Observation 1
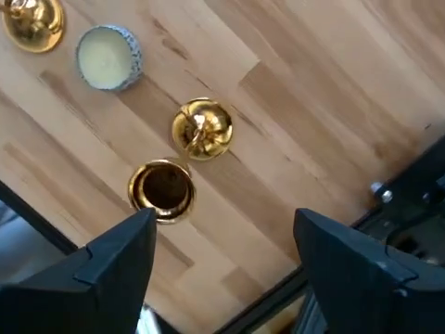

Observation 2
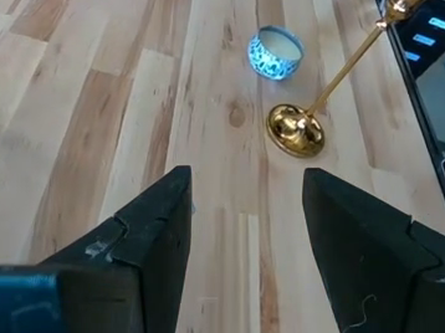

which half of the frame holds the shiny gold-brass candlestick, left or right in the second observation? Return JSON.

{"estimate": "right"}

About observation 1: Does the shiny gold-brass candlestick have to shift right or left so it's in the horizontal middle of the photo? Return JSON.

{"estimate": "right"}

